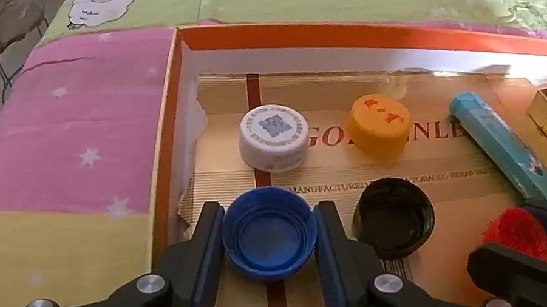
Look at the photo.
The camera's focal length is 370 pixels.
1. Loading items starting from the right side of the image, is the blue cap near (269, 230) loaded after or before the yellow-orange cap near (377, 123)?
after
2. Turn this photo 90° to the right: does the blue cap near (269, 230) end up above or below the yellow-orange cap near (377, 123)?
above
